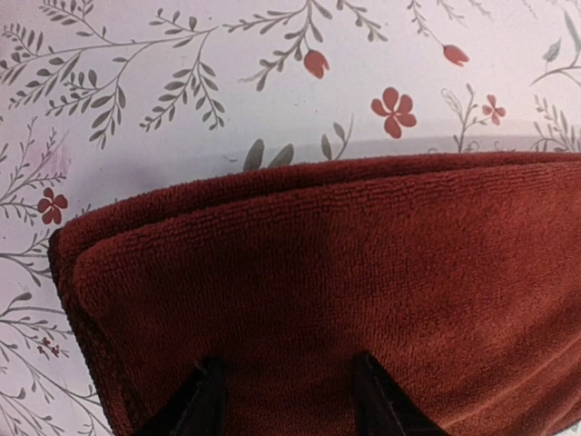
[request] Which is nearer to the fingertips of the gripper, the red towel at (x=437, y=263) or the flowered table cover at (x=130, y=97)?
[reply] red towel
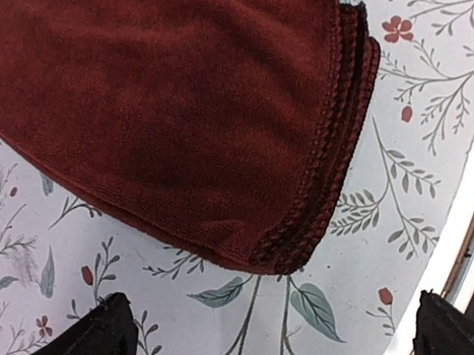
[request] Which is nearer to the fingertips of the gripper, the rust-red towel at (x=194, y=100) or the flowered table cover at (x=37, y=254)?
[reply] rust-red towel
